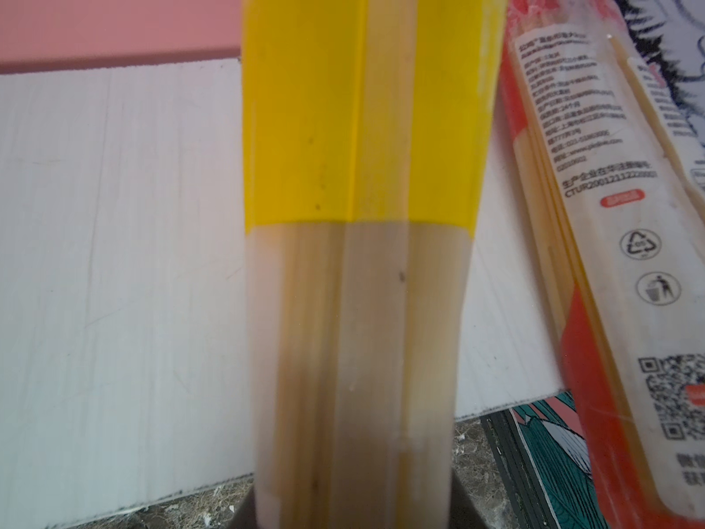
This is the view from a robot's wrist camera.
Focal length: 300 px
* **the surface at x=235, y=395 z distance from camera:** 11 centimetres
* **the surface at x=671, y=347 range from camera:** 9 centimetres
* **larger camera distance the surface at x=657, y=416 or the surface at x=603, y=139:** The surface at x=603, y=139
